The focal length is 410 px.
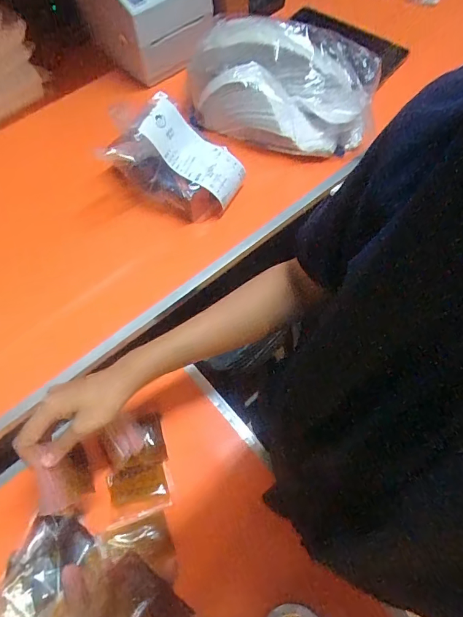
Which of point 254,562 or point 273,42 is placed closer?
point 254,562

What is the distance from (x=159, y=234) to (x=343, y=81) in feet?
1.330

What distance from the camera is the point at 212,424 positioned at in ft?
1.977

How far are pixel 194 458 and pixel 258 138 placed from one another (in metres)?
0.528

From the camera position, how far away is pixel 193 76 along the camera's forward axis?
26.58 inches

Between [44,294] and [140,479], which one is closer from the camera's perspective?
[140,479]

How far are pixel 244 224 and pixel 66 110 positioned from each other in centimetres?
38.8

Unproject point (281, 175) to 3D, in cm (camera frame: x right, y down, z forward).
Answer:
(9.0, -24.0, 74.3)

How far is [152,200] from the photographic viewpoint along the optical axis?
0.648m

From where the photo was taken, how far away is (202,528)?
0.538 meters

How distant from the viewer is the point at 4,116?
30.61 inches

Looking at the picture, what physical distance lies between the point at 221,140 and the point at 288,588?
676 mm

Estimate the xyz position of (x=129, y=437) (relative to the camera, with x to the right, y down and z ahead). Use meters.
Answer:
(-0.133, 0.169, 0.542)

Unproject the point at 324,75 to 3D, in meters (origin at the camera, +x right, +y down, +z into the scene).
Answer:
(0.157, -0.392, 0.697)

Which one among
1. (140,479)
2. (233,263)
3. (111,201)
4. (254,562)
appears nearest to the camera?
(254,562)

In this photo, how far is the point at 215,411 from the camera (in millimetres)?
612

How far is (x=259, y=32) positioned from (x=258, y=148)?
0.184 meters

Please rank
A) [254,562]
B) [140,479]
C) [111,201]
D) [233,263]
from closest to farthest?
1. [254,562]
2. [140,479]
3. [233,263]
4. [111,201]

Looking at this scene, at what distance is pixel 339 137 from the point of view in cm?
69.2

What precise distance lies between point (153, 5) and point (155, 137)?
0.282 meters

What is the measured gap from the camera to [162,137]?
598 millimetres

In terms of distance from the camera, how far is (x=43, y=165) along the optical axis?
67.7cm
